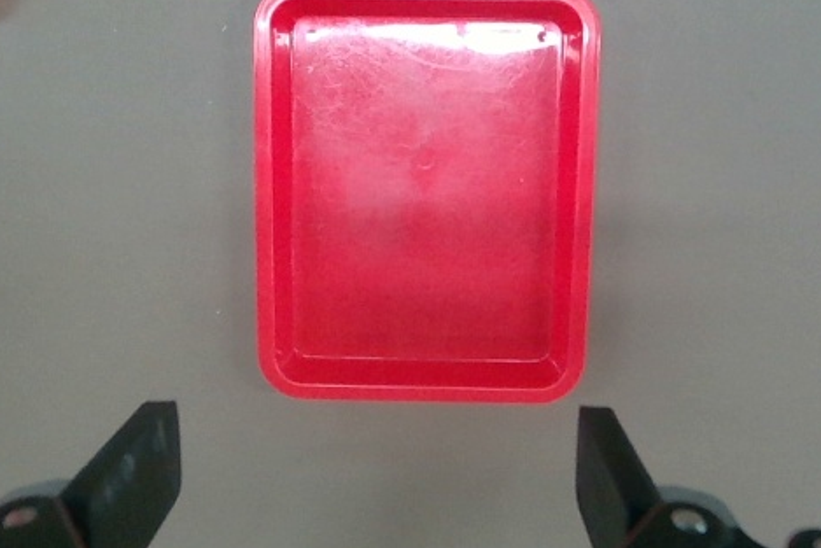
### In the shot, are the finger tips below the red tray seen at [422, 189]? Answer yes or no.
Yes.

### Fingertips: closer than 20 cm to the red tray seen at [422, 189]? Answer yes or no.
No.

